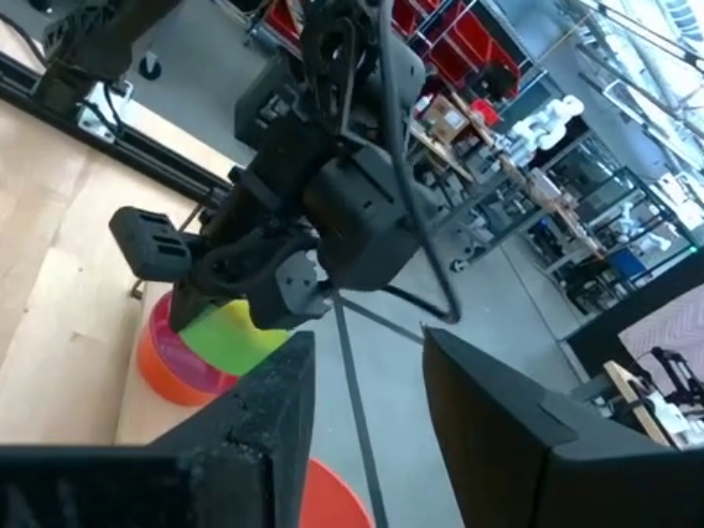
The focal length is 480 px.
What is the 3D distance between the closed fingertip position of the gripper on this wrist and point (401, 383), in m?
2.48

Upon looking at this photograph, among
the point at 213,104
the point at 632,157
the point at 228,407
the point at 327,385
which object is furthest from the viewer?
the point at 632,157

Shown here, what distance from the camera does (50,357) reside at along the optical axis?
1.397ft

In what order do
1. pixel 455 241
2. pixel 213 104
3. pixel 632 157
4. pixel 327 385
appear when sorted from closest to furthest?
pixel 327 385
pixel 213 104
pixel 455 241
pixel 632 157

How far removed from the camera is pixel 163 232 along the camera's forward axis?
302 millimetres

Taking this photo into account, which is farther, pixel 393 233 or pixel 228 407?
pixel 393 233

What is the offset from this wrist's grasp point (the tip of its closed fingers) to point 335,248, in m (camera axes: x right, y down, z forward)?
(-0.014, -0.029, 0.181)

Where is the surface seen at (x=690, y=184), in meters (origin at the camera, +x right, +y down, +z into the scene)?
(3.625, -0.860, 5.301)

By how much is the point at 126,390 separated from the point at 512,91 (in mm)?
4859

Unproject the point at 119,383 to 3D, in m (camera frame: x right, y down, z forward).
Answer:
(-0.235, 0.121, 0.461)

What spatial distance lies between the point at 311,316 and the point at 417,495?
1963mm

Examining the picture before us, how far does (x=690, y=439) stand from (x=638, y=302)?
2.24 metres

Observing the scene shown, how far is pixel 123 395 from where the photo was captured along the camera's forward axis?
45.6 centimetres

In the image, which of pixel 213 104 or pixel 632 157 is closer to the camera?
pixel 213 104

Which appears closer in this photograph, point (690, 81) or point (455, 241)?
point (455, 241)

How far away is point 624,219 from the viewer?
547.5 cm

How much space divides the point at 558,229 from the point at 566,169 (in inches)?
32.14

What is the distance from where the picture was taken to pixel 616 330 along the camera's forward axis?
432.8cm

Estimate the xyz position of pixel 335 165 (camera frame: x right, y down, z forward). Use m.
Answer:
(-0.011, -0.062, 0.298)

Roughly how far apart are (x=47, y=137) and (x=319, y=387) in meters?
1.59

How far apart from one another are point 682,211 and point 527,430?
6302 mm

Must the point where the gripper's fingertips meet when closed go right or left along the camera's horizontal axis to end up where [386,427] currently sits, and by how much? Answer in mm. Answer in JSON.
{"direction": "right", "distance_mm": 150}

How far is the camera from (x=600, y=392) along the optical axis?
245.3cm

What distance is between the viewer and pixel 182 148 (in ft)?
2.60

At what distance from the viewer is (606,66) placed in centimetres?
548.2

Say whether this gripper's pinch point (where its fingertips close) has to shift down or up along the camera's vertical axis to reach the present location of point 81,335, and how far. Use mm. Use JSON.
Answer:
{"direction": "down", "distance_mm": 53}

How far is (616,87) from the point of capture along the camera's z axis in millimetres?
5474
